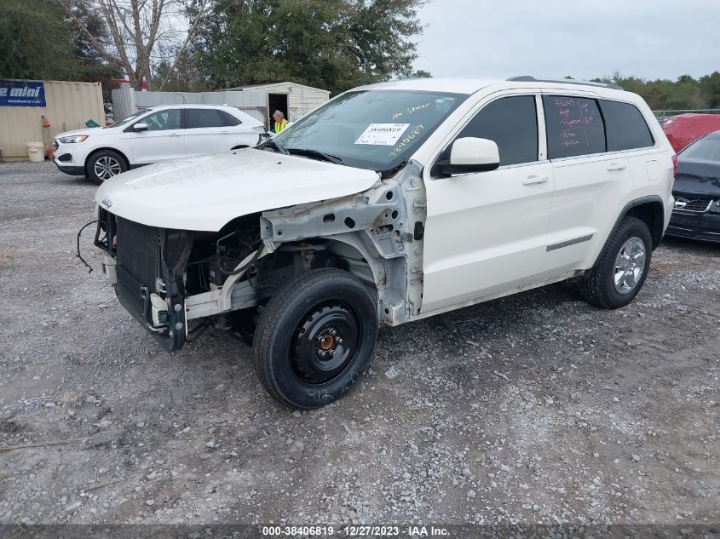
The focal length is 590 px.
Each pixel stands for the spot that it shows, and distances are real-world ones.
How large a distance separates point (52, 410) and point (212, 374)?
3.18 ft

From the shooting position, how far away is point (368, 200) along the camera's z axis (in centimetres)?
343

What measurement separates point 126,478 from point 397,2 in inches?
1213

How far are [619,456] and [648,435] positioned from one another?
1.10 ft

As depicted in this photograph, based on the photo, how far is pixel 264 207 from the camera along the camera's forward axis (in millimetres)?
3010

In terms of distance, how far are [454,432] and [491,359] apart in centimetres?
103

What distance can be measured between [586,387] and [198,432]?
2547 mm

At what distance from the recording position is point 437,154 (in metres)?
3.65

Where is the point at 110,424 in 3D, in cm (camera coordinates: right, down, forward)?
(-143, 89, 338)

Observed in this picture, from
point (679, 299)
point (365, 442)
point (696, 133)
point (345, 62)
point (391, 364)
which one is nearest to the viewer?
point (365, 442)

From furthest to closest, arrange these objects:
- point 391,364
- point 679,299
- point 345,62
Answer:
1. point 345,62
2. point 679,299
3. point 391,364

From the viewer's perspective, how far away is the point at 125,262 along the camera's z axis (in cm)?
360

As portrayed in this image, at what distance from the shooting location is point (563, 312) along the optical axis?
5.31m

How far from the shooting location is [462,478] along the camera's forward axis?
120 inches

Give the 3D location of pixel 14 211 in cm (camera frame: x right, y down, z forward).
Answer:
(-536, -90, 913)

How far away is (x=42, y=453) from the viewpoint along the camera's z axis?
10.2ft

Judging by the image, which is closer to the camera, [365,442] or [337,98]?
[365,442]

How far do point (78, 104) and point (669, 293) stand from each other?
18676 mm

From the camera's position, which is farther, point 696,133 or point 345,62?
point 345,62

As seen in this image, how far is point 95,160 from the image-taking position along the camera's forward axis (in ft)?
38.7

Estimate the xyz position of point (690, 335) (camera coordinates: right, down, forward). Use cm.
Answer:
(277, 56, 492)

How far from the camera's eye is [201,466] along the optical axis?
10.0 ft

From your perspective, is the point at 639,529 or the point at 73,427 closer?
the point at 639,529
